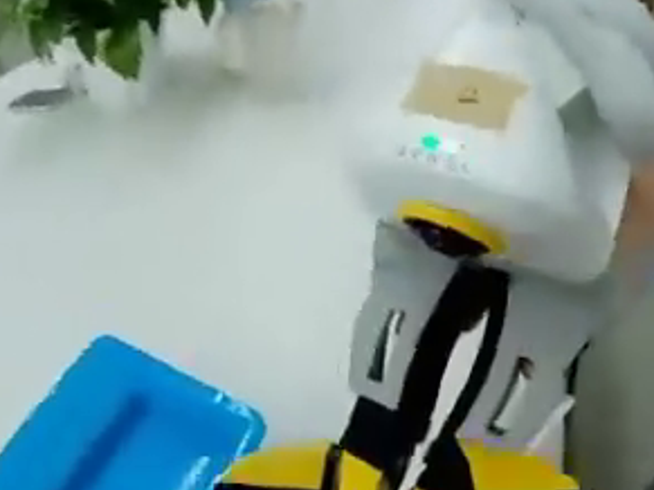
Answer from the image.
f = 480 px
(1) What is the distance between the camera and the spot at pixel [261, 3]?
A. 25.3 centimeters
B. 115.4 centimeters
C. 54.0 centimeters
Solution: C
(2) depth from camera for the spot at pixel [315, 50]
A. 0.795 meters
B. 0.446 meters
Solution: A
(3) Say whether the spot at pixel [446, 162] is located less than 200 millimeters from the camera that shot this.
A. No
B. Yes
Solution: B
